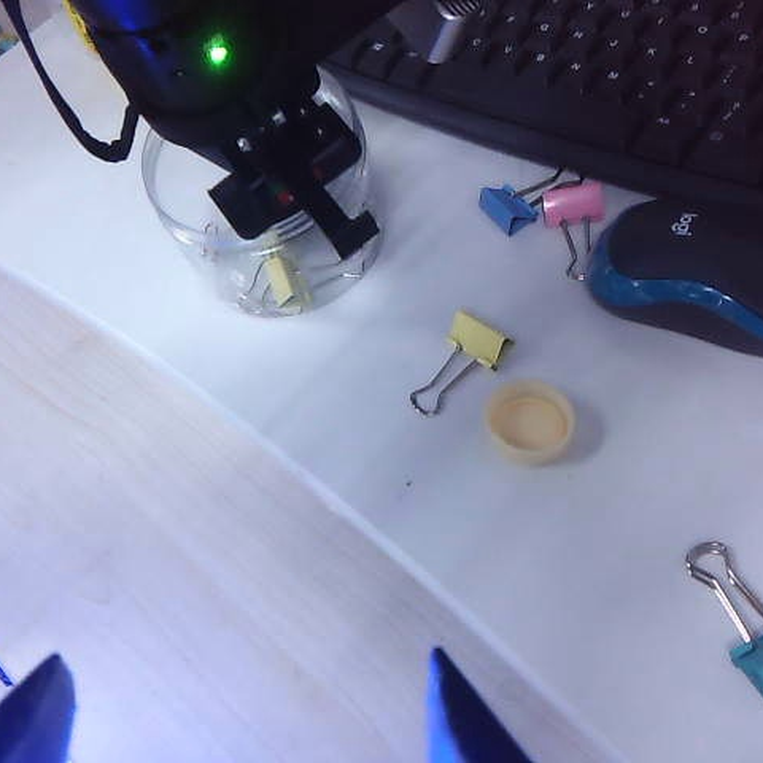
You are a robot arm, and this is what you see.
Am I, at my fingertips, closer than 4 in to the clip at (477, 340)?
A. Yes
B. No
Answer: B.
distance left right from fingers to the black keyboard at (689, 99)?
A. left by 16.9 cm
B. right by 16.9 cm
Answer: B.
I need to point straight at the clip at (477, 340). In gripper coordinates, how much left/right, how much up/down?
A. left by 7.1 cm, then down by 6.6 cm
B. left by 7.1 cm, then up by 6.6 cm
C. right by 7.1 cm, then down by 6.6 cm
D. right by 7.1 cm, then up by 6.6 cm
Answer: C.
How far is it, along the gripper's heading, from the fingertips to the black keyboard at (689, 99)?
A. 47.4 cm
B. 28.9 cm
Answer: B.
